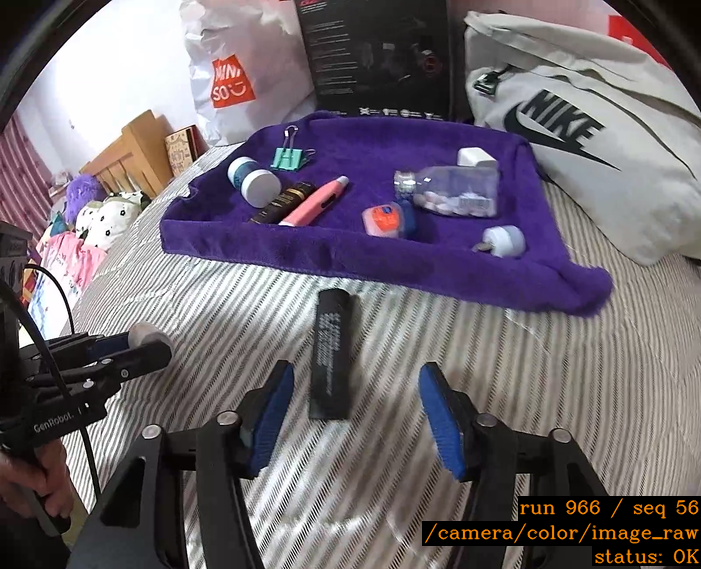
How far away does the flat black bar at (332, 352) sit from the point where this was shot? 142 millimeters.
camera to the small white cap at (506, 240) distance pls 151 millimeters.
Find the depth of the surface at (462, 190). 178 millimeters.
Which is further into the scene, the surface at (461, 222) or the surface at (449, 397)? The surface at (461, 222).
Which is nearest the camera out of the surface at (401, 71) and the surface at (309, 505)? The surface at (309, 505).
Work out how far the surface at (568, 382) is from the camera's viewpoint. 118 millimeters.
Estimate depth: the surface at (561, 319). 139 millimeters.
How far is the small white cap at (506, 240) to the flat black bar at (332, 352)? 128 millimeters.
